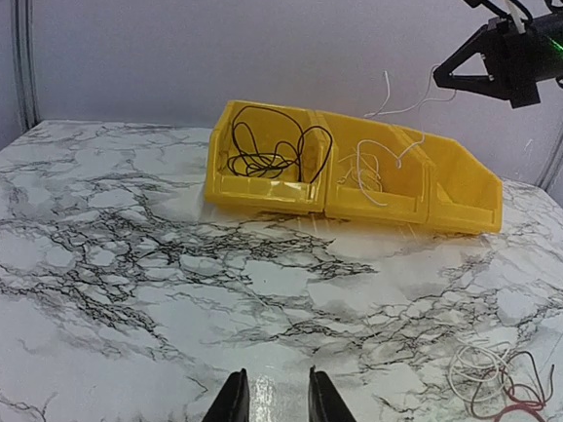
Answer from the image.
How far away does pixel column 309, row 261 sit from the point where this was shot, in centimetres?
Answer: 30.4cm
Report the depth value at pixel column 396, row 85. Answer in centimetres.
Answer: 54.4cm
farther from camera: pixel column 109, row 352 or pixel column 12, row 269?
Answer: pixel column 12, row 269
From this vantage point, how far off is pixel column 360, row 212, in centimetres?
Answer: 33.6cm
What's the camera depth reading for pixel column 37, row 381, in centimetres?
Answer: 15.6cm
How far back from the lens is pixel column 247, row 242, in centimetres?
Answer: 31.4cm
